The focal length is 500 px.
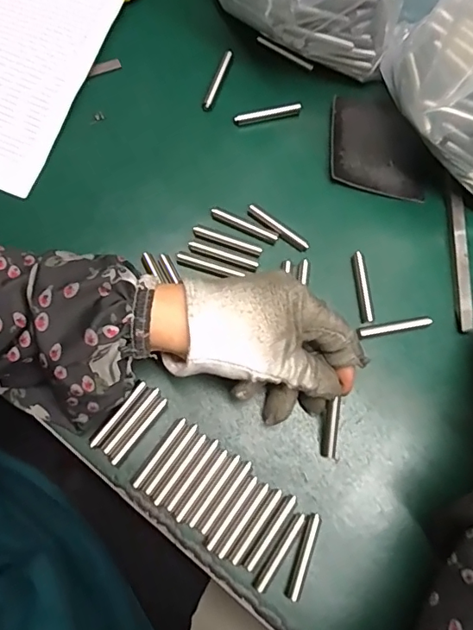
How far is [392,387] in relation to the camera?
0.323 m

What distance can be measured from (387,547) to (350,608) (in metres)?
0.041

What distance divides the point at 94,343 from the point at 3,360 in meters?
0.057

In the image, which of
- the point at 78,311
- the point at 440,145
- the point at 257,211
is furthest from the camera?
the point at 257,211

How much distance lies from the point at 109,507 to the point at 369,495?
0.237 m

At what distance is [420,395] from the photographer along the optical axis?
32.3 cm

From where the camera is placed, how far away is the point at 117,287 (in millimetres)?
256

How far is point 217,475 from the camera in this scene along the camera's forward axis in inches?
11.89

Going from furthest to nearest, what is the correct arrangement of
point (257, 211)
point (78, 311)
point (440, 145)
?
point (257, 211) → point (440, 145) → point (78, 311)

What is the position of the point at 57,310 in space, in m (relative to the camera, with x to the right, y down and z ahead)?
(-0.090, -0.002, 0.253)

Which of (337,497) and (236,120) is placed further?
(236,120)

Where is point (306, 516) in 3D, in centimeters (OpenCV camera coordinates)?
(4.2, 12.0, 30.0)

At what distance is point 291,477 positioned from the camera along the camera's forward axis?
30.6 centimetres

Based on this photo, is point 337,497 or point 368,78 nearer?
point 337,497

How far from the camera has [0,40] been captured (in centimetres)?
36.4

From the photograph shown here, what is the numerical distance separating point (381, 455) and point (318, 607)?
0.095 meters

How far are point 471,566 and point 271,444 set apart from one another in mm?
122

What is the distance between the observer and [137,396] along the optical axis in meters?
0.310

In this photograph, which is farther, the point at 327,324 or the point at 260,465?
the point at 260,465

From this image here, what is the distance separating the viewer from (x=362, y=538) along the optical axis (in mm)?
301

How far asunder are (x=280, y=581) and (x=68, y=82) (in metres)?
0.355

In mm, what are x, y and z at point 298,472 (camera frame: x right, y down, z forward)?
(38, 96, 308)

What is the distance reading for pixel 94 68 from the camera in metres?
0.363
